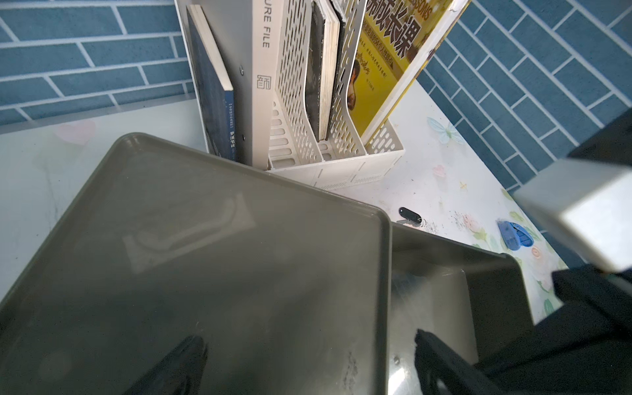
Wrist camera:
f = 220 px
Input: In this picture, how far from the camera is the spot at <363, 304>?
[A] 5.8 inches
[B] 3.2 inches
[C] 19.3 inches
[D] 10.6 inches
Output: A
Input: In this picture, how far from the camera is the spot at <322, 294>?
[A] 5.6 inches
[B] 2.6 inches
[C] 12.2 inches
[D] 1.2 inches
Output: A
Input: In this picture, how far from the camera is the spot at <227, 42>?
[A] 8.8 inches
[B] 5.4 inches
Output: A
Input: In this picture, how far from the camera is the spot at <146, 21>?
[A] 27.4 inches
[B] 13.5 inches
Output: B
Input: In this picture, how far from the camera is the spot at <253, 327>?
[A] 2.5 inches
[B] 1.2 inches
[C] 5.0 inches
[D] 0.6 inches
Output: C
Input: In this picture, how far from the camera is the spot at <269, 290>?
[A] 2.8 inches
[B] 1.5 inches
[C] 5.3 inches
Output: C
